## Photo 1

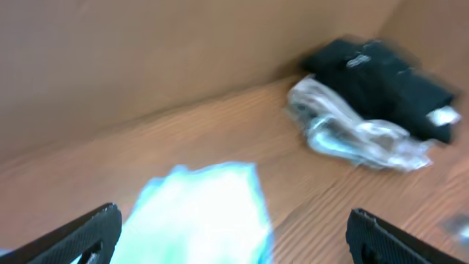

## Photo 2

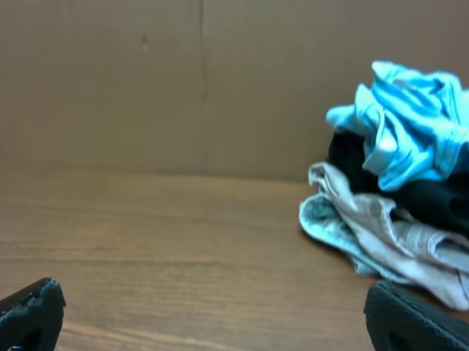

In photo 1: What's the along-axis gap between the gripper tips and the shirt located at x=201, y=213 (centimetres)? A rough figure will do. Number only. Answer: 19
